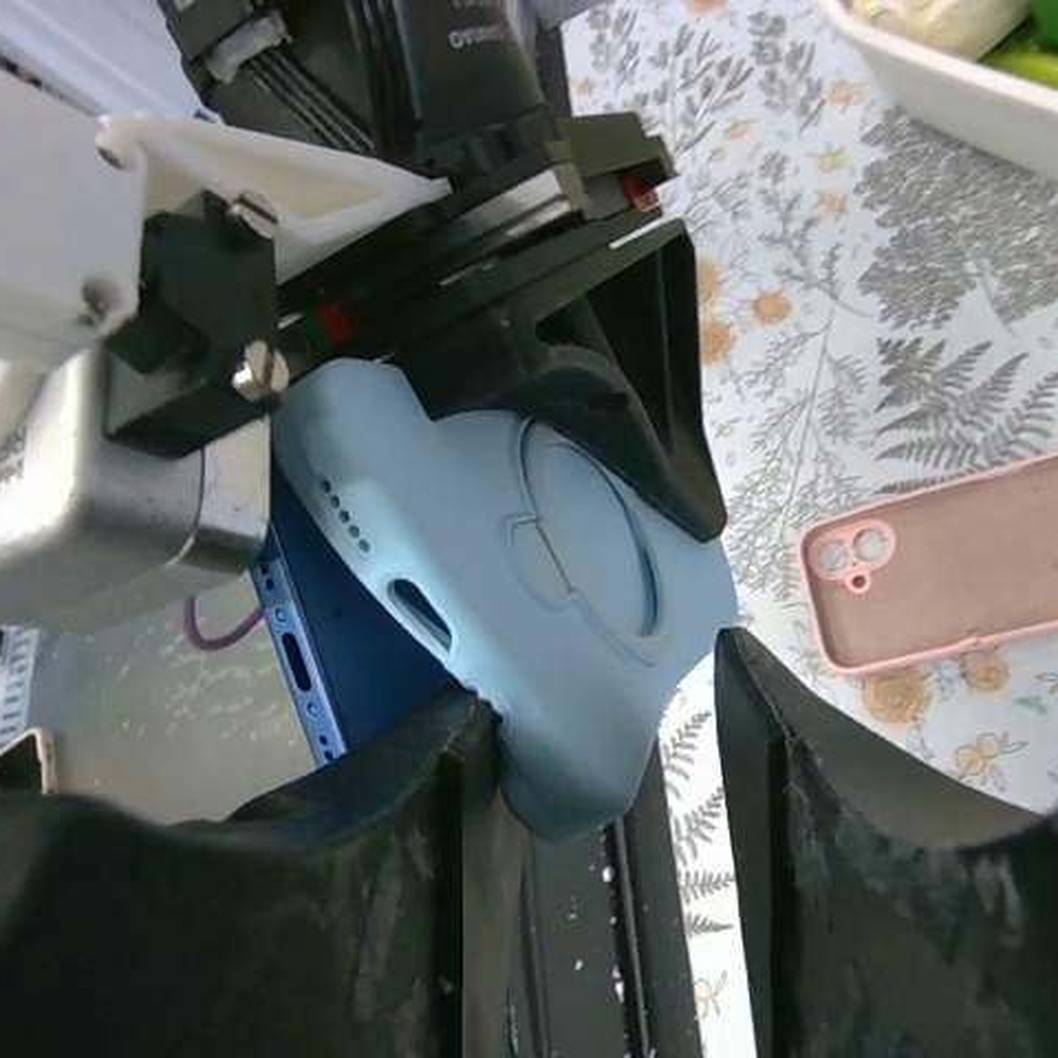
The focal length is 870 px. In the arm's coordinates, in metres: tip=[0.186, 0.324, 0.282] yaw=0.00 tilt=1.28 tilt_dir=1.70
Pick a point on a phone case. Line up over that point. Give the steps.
Phone case: pixel (514, 571)
Spot straight below the gripper: (622, 650)
Error right in the image ≈ -0.007 m
Error up in the image ≈ 0.008 m
Image right, in the arm's axes = (cos(yaw), sin(yaw)) = (cos(0.00), sin(0.00)) = (1.000, 0.000)
Image up, in the arm's axes = (-sin(yaw), cos(yaw)) = (0.000, 1.000)
Move = error right · image right + error up · image up = -0.007 · (1.000, 0.000) + 0.008 · (0.000, 1.000) = (-0.007, 0.008) m
Goal = tip + move = (0.186, 0.324) + (-0.007, 0.008) = (0.179, 0.332) m
Distance to move = √((-0.007)² + 0.008²) = 0.011 m
Lined up to begin with (within 0.02 m)? 0.011 < 0.02, so yes
